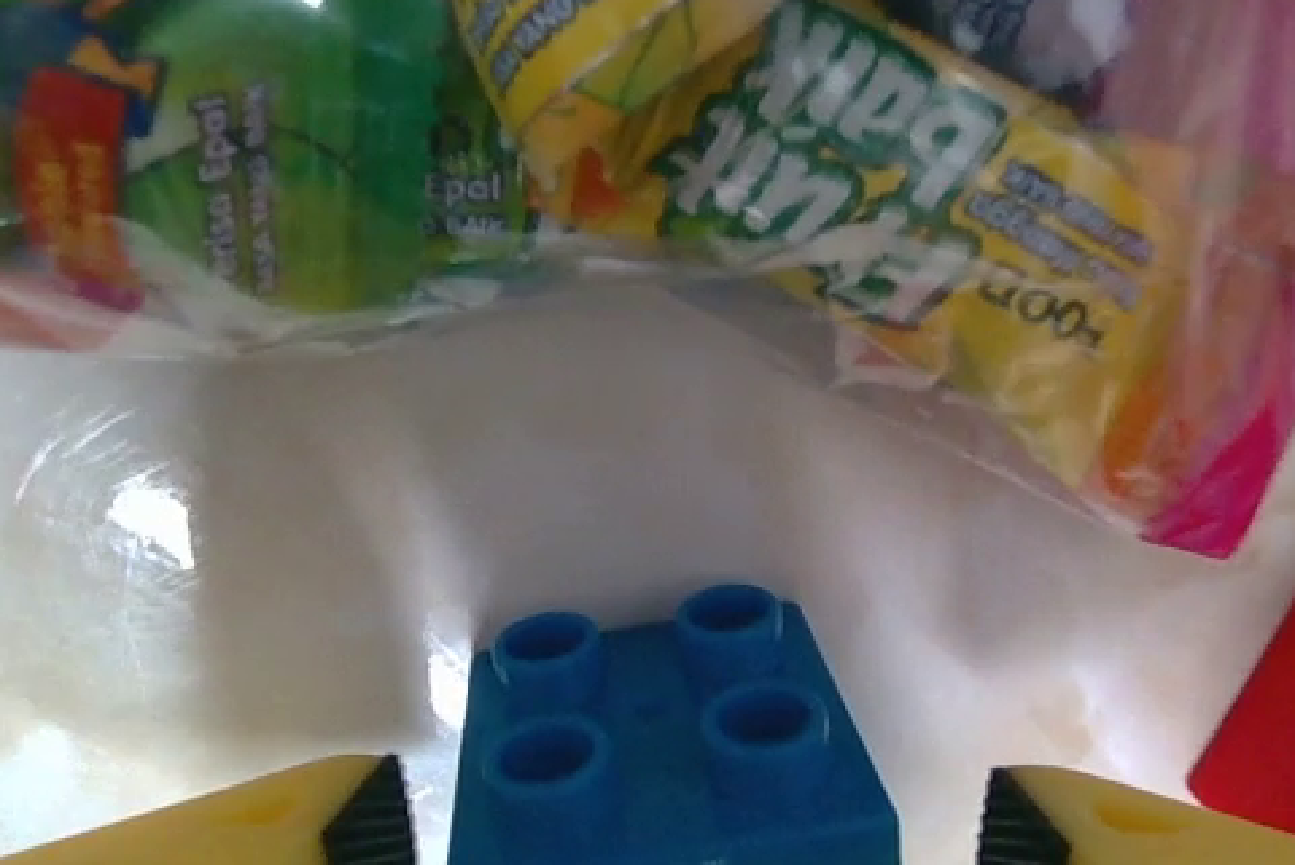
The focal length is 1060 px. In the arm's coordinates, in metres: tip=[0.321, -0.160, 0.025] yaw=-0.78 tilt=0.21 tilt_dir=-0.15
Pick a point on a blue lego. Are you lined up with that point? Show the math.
Blue lego: at (666, 823)
Where the gripper would land: (696, 813)
Gap right in the picture ~ -0.005 m
Gap up in the picture ~ 0.009 m
Picture right, in the arm's axes = (cos(yaw), sin(yaw)) = (cos(-0.78), sin(-0.78)) = (0.711, -0.703)
Picture up, in the arm's axes = (-sin(yaw), cos(yaw)) = (0.703, 0.711)
Move = gap right * picture right + gap up * picture up = -0.005 * (0.711, -0.703) + 0.009 * (0.703, 0.711) = (0.003, 0.010) m
Target = tip + move = (0.321, -0.160) + (0.003, 0.010) = (0.324, -0.150) m
Distance to move = sqrt(0.003**2 + 0.010**2) = 0.010 m
Lined up (within 0.02 m)? 0.010 < 0.02, so yes
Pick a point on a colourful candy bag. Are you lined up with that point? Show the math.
Colourful candy bag: at (733, 68)
Where the gripper would land: (696, 813)
Gap right in the picture ~ 0.000 m
Gap up in the picture ~ 0.062 m
Picture right, in the arm's axes = (cos(yaw), sin(yaw)) = (cos(-0.78), sin(-0.78)) = (0.711, -0.703)
Picture up, in the arm's axes = (-sin(yaw), cos(yaw)) = (0.703, 0.711)
Move = gap right * picture right + gap up * picture up = 0.000 * (0.711, -0.703) + 0.062 * (0.703, 0.711) = (0.044, 0.044) m
Target = tip + move = (0.321, -0.160) + (0.044, 0.044) = (0.365, -0.116) m
Distance to move = sqrt(0.044**2 + 0.044**2) = 0.062 m
Lined up (within 0.02 m)? 0.062 >= 0.02, so no
